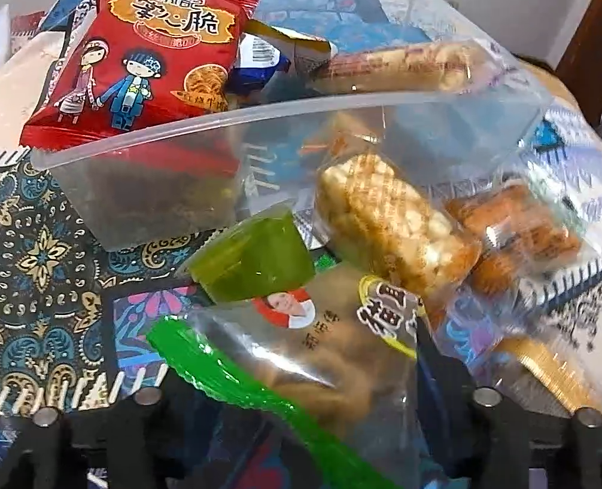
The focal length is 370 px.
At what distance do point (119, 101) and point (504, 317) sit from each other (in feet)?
0.652

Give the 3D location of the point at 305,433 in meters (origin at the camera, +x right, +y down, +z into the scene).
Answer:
(0.001, 0.045, 0.080)

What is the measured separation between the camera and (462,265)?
131mm

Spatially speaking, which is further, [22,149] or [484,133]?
[22,149]

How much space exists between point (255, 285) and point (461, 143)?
127 mm

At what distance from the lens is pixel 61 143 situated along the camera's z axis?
11.3cm

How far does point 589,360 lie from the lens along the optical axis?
15.1cm

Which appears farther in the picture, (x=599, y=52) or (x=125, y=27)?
(x=599, y=52)

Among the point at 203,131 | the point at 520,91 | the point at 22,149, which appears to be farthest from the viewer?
the point at 22,149

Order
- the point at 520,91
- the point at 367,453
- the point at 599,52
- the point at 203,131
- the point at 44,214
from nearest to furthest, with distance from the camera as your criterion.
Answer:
the point at 367,453, the point at 203,131, the point at 520,91, the point at 44,214, the point at 599,52

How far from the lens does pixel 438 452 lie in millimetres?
70

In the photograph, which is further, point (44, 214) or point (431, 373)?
point (44, 214)

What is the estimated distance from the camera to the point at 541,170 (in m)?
0.199

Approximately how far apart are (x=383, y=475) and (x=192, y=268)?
0.097 meters

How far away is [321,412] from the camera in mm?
82

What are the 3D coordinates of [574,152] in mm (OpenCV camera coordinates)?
(232, -77, 243)

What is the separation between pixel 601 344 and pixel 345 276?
0.580 ft

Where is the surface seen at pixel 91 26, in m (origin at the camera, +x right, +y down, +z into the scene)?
(-0.093, -0.093, 0.121)

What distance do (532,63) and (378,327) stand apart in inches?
92.09

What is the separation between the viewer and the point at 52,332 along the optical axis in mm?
145

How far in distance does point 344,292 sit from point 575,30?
2.295 m

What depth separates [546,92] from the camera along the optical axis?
16.0 cm

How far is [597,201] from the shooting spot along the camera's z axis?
218 mm
